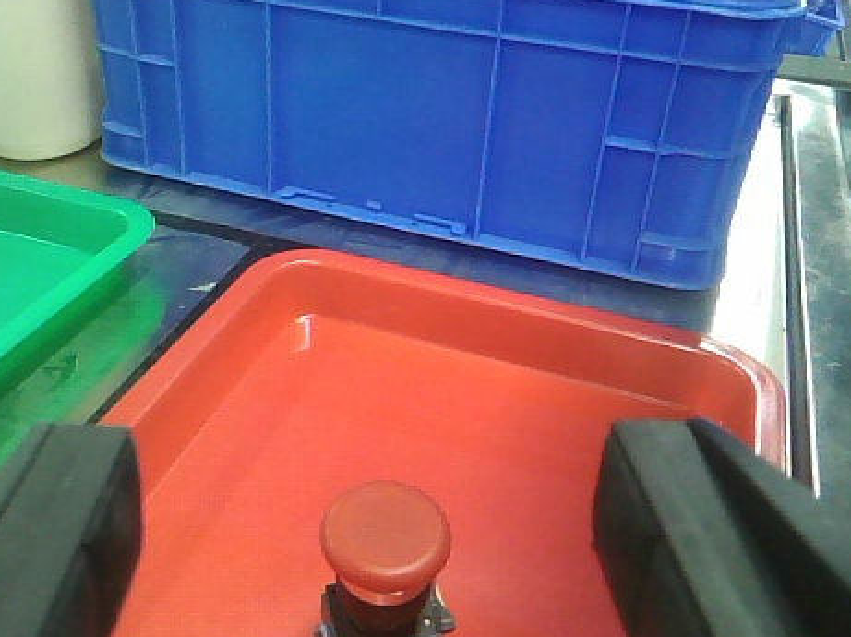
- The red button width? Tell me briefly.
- Just about 3.7 centimeters.
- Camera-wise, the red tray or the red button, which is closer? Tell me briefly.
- The red button.
